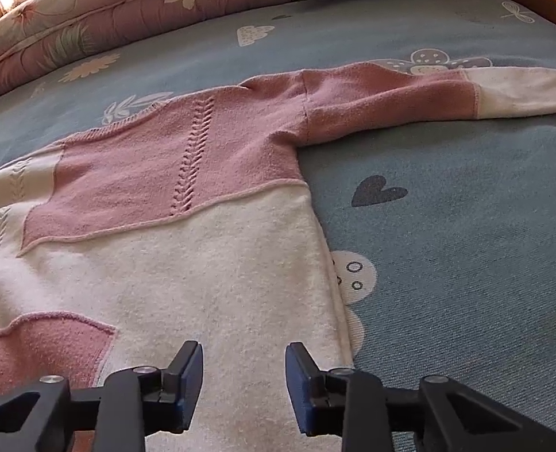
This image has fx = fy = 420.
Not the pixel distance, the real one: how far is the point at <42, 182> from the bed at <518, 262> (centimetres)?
Around 47.4 centimetres, point to point.

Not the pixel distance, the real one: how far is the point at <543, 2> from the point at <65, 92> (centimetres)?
Around 90.8 centimetres, point to point.

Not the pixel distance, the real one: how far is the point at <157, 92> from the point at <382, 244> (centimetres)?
Around 44.6 centimetres, point to point.

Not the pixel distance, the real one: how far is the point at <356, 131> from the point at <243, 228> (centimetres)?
Around 14.8 centimetres, point to point.

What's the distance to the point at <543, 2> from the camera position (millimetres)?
The point at <543, 2> sits about 569 millimetres away.

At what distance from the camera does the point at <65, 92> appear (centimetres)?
74.1 centimetres from the camera.

